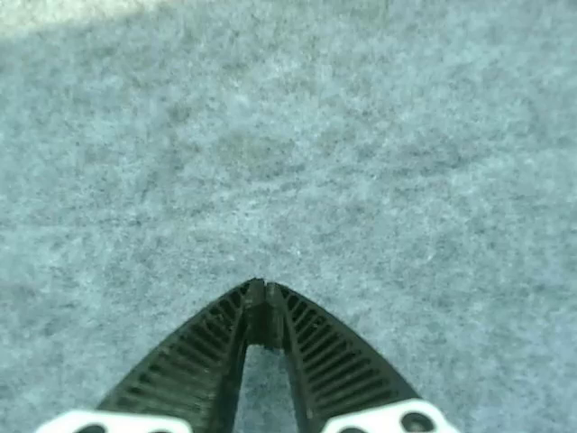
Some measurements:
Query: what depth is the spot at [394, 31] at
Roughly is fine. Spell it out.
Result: Fourteen centimetres
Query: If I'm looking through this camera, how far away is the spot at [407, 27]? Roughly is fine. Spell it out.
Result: Fourteen centimetres
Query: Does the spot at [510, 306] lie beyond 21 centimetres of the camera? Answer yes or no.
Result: No
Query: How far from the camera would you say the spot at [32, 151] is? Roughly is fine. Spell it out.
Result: Fourteen centimetres
